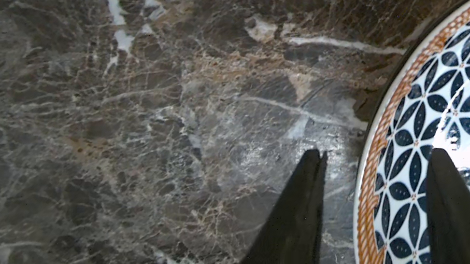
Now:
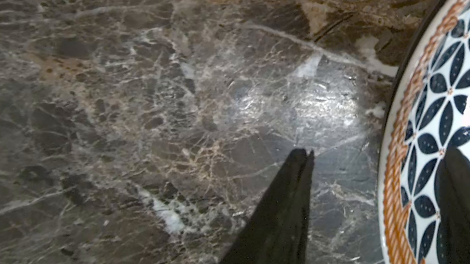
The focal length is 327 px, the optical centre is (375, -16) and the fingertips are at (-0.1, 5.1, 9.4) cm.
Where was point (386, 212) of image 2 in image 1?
[361, 255]
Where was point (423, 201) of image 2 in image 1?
[399, 243]
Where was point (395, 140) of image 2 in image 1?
[365, 192]
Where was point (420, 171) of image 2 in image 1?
[393, 216]
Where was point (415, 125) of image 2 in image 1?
[385, 176]
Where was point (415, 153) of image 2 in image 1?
[387, 200]
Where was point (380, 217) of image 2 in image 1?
[357, 260]
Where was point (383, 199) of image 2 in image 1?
[358, 243]
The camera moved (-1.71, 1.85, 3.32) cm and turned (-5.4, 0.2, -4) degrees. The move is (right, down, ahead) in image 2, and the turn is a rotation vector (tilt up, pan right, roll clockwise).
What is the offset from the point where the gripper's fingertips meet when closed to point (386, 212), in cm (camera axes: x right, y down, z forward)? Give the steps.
Match in image 1: (361, 255)
Lens distortion: small
Without the rotation = (361, 255) rotated by (5.4, -0.2, 4) degrees = (344, 205)
Parallax in x = 344 - 386 = -42 px
Pixels from centre = 344 - 375 = -31 px
Depth = (focal length * move right - pixels from centre * move ahead) / parallax = (327 * (-1.71) - (-31) * 3.32) / (-42) = (-559.17 - (-102.92)) / (-42) = -456.25 / (-42) = 10.9 cm
Right of the camera ≈ 0.4 cm
Down from the camera ≈ 7.1 cm
Offset = (right, down, depth) - fingertips = (0.4, 7.1, 10.9) - (-0.1, 5.1, 9.4) = (0.5, 2.0, 1.5) cm
Between the fingers? no
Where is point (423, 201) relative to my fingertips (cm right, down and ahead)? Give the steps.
Match in image 1: (399, 243)
Lens distortion: small
Without the rotation = (399, 243) rotated by (5.4, -0.2, 4) degrees = (380, 197)
Parallax in x = 380 - 423 = -43 px
Pixels from centre = 380 - 375 = 5 px
Depth = (focal length * move right - pixels from centre * move ahead) / parallax = (327 * (-1.71) - 5 * 3.32) / (-43) = (-559.17 - 16.6) / (-43) = -575.77 / (-43) = 13.4 cm
Right of the camera ≈ 2.0 cm
Down from the camera ≈ 8.4 cm
Offset = (right, down, depth) - fingertips = (2.0, 8.4, 13.4) - (-0.1, 5.1, 9.4) = (2.1, 3.3, 4.0) cm
Between the fingers? no
